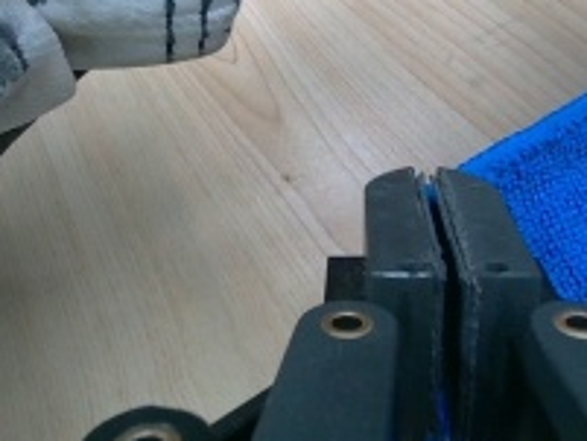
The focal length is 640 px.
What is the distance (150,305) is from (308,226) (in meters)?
0.054

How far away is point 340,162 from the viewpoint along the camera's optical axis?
8.71 inches

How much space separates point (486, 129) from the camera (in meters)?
0.218

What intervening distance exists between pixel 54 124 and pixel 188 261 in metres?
0.091

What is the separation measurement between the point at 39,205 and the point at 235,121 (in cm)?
7.4

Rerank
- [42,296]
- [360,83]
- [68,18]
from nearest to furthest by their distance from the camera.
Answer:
[68,18]
[42,296]
[360,83]

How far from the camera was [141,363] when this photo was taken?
19.0cm

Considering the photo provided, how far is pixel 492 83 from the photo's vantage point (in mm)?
231

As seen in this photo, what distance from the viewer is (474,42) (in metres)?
0.246

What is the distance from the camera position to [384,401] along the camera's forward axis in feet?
0.193

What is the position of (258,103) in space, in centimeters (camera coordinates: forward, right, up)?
(24.4, -1.3, 4.5)

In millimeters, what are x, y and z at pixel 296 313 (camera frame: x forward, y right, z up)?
(190, 2, -27)

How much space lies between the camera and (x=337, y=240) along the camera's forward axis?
202 mm

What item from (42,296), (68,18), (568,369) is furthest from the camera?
(42,296)

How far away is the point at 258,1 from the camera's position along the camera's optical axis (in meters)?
0.282

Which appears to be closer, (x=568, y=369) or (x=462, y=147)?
(x=568, y=369)

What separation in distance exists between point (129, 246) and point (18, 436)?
6.2 cm

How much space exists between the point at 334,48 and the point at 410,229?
185 mm

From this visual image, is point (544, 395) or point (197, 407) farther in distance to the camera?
point (197, 407)

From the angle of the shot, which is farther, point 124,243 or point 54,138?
point 54,138

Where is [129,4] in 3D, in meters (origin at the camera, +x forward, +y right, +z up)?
(0.142, -0.035, 0.048)

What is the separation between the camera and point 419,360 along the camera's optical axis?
7.7 centimetres

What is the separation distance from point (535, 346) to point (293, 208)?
151mm
